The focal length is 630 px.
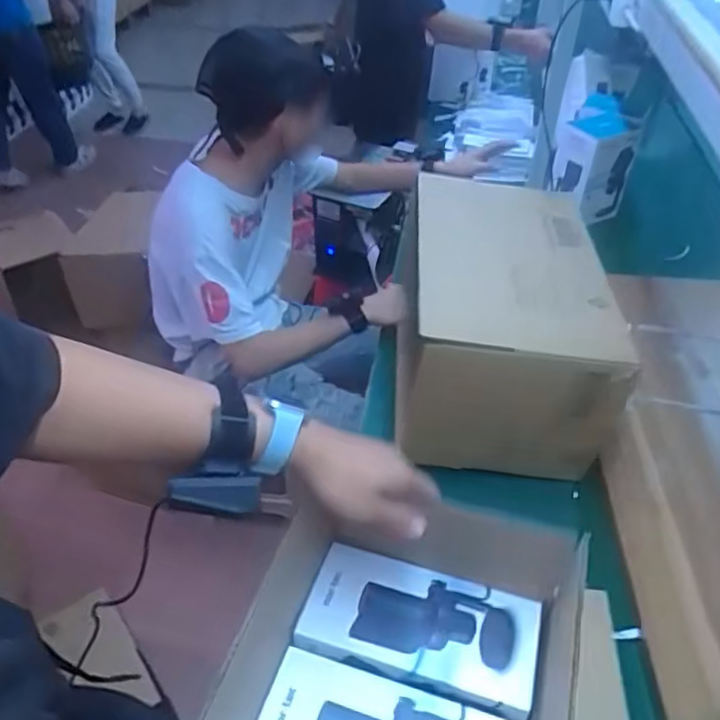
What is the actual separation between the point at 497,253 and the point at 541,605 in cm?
67.1

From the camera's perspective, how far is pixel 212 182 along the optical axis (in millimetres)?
1134

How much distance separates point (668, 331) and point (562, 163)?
520mm

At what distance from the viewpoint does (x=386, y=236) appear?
1590 millimetres

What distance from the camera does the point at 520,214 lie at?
110.2 cm

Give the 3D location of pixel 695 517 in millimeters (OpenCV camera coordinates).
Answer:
(519, 244, 975)

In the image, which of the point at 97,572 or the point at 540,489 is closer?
the point at 540,489

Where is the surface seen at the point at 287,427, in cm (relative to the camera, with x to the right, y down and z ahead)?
(-5.8, 5.3, 50.1)

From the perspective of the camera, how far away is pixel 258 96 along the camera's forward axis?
1.196m

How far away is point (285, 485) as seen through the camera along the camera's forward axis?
5.276ft

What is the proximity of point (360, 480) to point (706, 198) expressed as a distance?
1.402 m

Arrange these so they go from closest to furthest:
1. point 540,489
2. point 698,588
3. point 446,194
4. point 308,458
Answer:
point 308,458 → point 698,588 → point 540,489 → point 446,194

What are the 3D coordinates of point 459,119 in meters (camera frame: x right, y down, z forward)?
(0.286, -0.692, 1.808)

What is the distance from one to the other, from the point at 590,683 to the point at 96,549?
1304 millimetres

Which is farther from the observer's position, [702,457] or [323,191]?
[323,191]

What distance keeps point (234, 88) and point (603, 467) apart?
0.935 m

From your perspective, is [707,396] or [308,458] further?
[707,396]

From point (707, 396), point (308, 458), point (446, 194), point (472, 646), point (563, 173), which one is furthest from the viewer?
point (563, 173)

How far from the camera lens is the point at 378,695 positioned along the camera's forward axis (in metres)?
0.584

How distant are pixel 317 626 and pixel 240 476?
227 mm

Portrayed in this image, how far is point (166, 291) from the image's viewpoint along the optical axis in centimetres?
125.8

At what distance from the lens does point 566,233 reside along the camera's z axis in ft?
3.459

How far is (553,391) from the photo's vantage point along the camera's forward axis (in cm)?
84.2
